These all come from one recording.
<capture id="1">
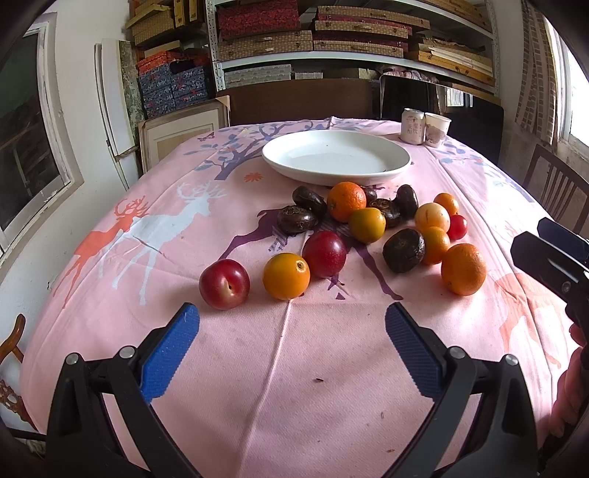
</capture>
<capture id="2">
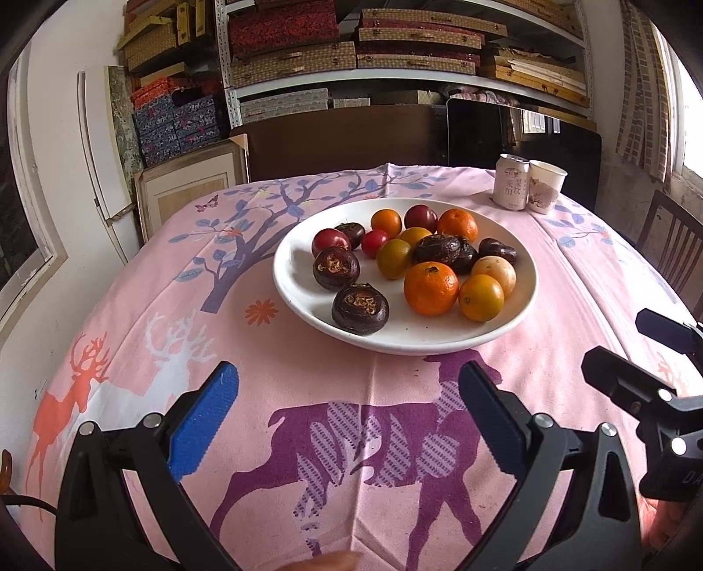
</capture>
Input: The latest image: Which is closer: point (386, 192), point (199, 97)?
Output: point (386, 192)
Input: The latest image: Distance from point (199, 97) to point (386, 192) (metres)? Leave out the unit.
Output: 1.272
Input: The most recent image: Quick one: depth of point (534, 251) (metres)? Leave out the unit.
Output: 0.286
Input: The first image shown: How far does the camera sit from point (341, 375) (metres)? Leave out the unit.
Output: 0.126
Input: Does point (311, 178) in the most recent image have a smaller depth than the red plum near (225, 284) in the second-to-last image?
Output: No.
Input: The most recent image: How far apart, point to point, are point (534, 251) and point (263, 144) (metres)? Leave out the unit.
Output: 1.098
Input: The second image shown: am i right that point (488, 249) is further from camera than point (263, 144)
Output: No.
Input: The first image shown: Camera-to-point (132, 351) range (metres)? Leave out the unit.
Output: 0.061
